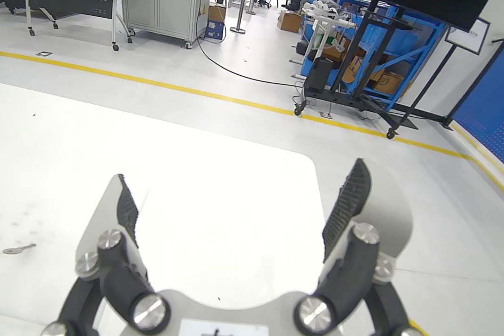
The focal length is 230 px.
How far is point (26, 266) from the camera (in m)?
0.238
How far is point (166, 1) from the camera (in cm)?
274.8
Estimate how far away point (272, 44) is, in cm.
419.1
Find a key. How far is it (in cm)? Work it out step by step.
Location: (19, 248)
Opposite edges: (3, 253), (35, 246)
Apparent span = sqrt((35 - 3)^2 + (253 - 246)^2) = 33 px
Physical span ≈ 3.7 cm
Distance from the camera = focal length * physical span / apparent span = 230 * 3.7 / 33 = 25.8 cm
